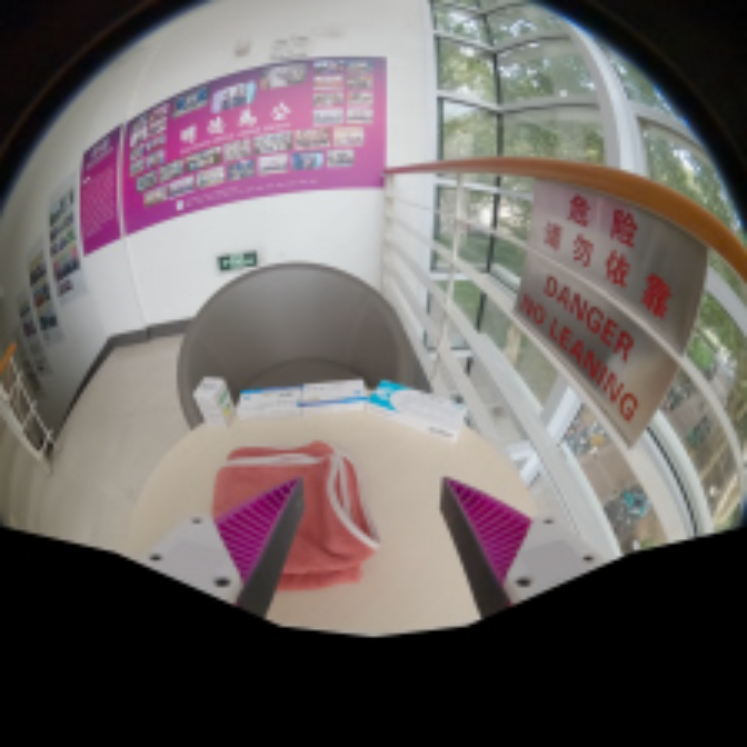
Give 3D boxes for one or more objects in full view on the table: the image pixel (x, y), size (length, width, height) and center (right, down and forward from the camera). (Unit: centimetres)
blue and white box: [441, 418], [15.2, 6.0, 2.5], [7.1, 6.3, 46.4] cm
small white box: [281, 401], [11.4, 5.0, 2.0], [-17.7, 5.5, 47.8] cm
small white box: [341, 395], [10.9, 5.5, 2.2], [-6.7, 4.1, 49.4] cm

